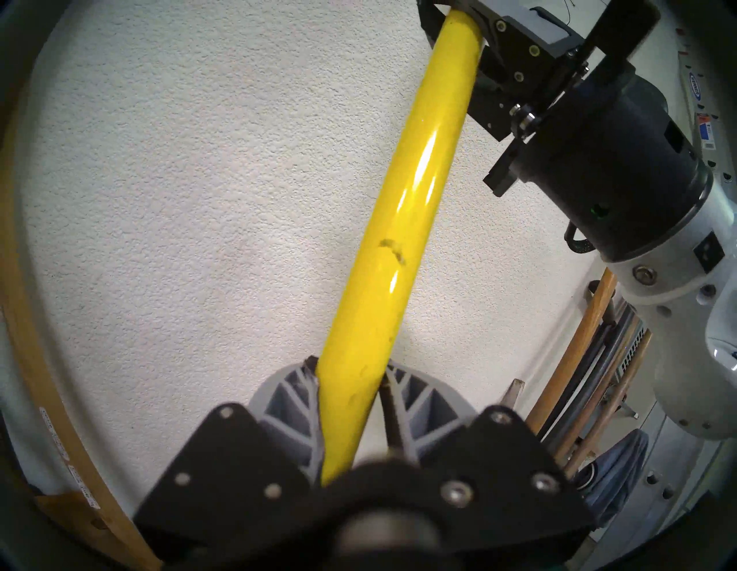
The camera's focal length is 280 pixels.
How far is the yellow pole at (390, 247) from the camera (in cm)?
11.1
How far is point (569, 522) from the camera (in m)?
0.042
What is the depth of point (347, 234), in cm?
28.8
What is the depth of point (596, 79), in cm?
8.4
